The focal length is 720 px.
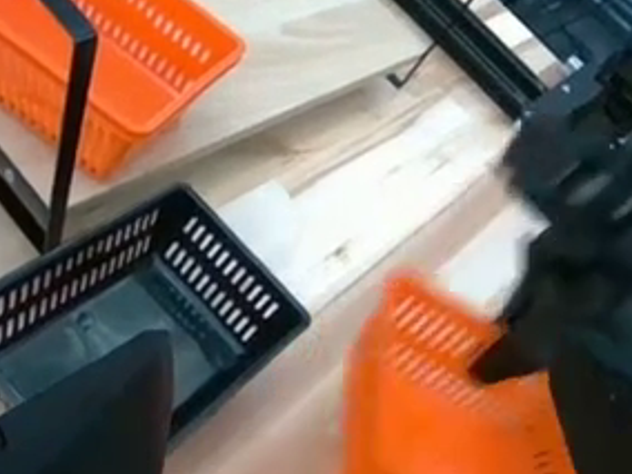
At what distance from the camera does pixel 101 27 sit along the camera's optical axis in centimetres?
44.9

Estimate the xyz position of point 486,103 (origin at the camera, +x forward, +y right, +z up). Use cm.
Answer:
(75.6, 17.7, 13.9)

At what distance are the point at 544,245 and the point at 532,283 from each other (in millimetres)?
20

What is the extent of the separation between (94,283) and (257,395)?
11.5cm

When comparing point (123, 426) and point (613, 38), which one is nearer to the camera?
point (123, 426)

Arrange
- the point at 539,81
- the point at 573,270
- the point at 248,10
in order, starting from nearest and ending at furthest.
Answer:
the point at 573,270 < the point at 248,10 < the point at 539,81

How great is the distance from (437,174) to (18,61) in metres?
0.387

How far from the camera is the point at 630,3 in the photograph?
2787 millimetres

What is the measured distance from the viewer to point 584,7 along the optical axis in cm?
285.1

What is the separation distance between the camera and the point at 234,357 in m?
0.432

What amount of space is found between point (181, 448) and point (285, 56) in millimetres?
304

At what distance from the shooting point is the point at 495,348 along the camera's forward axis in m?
0.374

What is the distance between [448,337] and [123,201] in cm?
21.8

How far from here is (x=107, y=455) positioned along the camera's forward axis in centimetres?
7.9

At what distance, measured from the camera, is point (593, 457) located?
0.308ft

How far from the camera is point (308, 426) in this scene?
43.3 centimetres

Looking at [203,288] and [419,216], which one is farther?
[419,216]

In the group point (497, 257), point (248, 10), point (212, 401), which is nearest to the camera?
point (212, 401)

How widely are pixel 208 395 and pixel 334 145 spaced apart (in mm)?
261

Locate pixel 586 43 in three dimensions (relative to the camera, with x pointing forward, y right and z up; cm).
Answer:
(272.6, 101.4, 72.7)

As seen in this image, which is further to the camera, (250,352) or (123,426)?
(250,352)

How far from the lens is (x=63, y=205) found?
0.369 metres

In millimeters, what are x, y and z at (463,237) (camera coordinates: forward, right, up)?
(610, 124, 0)
